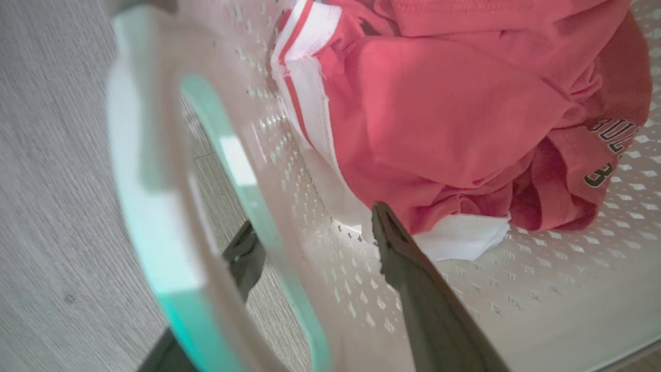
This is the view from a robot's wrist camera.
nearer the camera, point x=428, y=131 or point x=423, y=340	point x=423, y=340
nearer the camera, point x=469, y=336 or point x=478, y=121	point x=469, y=336
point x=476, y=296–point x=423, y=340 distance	14cm
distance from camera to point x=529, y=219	18cm
